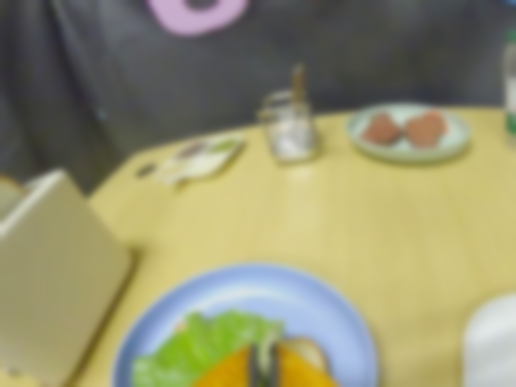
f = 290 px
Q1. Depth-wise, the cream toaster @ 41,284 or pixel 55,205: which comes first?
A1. Pretty sure it's the cream toaster @ 41,284.

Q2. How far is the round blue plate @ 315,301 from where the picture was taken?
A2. Its depth is about 213 mm.

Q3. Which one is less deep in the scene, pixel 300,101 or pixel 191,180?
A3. Pixel 300,101, by the look of it.

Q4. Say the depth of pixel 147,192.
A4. I'd estimate 549 mm.

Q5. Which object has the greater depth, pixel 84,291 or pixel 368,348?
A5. The farther one is pixel 84,291.

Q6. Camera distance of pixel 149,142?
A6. Its depth is about 897 mm.

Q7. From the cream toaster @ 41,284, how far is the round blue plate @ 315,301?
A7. Around 252 mm, point to point.

